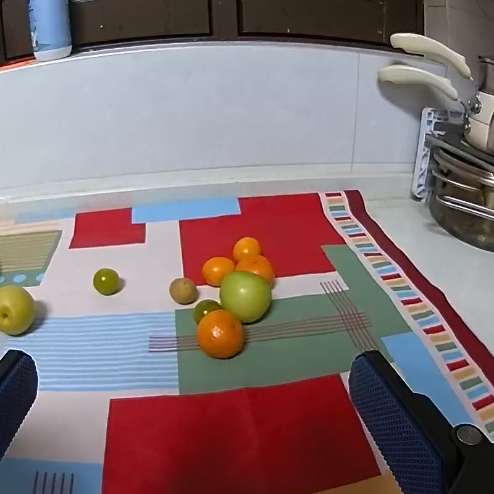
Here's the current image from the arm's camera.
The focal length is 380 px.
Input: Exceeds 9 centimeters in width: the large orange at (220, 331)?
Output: No.
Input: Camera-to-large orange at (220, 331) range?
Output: 30.8 centimeters.
